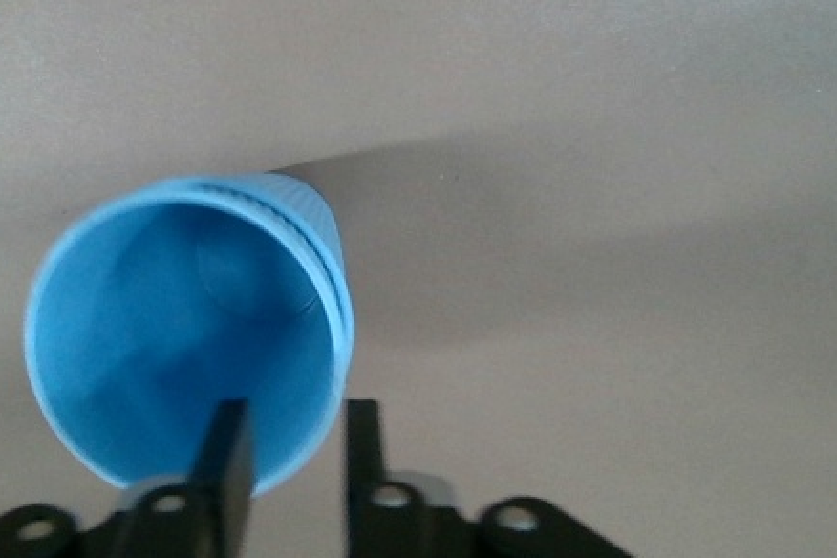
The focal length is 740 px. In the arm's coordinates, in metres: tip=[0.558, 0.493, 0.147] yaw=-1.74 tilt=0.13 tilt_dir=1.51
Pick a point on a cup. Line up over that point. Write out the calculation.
Cup: at (197, 293)
Where the gripper would land: (315, 391)
Offset right in the image ≈ -0.060 m
Offset up in the image ≈ -0.002 m
Image right, in the arm's axes = (cos(yaw), sin(yaw)) = (cos(-1.74), sin(-1.74)) = (-0.168, -0.986)
Image up, in the arm's axes = (-sin(yaw), cos(yaw)) = (0.986, -0.168)
Move = offset right × image right + offset up × image up = -0.060 × (-0.168, -0.986) + (-0.002) × (0.986, -0.168) = (0.008, 0.059) m
New position = tip + move = (0.558, 0.493) + (0.008, 0.059) = (0.566, 0.552) m
Distance to move = √(0.008² + 0.059²) = 0.060 m
Lined up already (within 0.02 m)? 0.060 ≥ 0.02, so no
